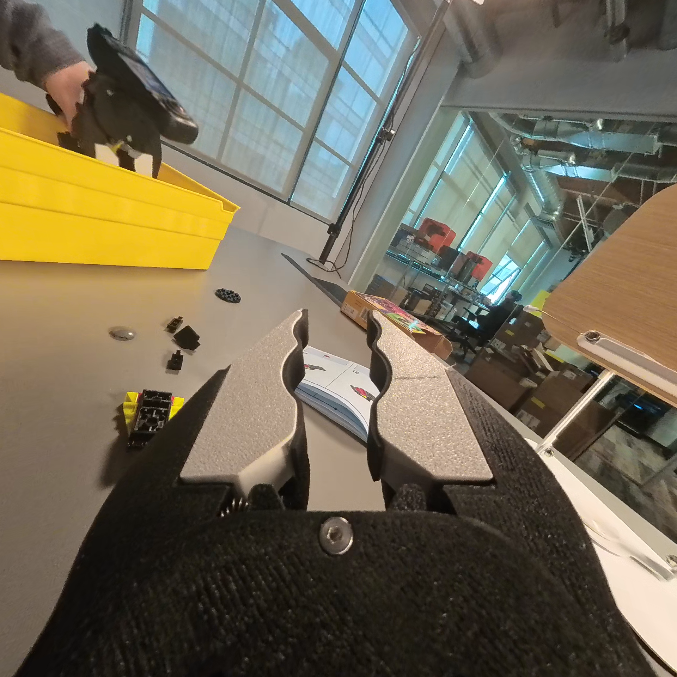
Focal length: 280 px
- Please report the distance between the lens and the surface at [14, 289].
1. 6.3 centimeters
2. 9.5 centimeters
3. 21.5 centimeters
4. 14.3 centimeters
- 3
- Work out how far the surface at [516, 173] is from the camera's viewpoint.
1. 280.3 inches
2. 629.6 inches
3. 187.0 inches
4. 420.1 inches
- 3
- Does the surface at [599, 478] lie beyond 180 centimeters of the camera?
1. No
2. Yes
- 2
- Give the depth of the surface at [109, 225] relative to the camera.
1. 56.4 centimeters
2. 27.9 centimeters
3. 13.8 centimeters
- 2
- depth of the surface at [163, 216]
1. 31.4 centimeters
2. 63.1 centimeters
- 1
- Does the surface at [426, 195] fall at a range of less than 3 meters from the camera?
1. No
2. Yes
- 1
